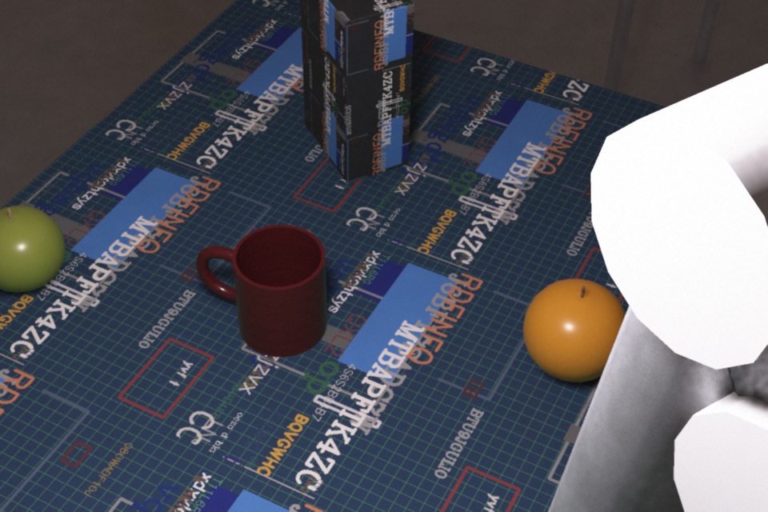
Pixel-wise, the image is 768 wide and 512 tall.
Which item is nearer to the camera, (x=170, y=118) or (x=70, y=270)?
(x=70, y=270)

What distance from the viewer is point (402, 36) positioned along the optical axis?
99.4 centimetres

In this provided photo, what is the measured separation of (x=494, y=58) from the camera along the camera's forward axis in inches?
47.99

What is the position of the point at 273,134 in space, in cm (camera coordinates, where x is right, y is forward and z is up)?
(-10.4, 112.5, 11.4)

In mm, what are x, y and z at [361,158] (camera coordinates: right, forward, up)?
(-20, 1063, 87)

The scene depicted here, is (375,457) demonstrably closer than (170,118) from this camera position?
Yes

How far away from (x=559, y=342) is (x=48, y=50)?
6.039 feet

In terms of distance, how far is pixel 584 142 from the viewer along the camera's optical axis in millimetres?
1124

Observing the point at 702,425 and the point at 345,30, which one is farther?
the point at 345,30

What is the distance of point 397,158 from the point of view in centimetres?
108.5

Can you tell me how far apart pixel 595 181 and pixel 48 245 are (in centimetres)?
63.8

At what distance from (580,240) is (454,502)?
0.292 metres

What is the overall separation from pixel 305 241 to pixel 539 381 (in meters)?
0.210

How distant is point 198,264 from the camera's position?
0.934 metres

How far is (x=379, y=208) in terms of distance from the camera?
1054 mm

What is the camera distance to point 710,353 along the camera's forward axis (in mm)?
383

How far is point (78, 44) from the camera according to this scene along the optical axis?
2469 mm

